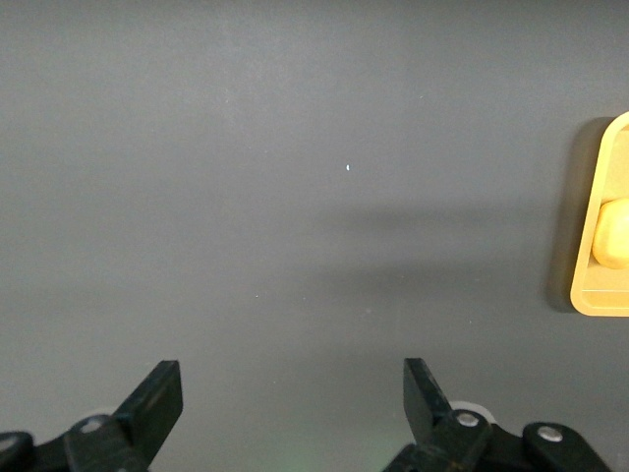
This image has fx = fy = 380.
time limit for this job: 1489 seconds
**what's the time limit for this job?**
1489 seconds

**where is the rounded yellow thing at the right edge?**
in the yellow tray

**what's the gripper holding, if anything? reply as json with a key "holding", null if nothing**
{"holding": null}

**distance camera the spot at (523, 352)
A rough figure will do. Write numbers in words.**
fifty-four centimetres

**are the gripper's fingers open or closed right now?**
they're open, with a wide gap between them.

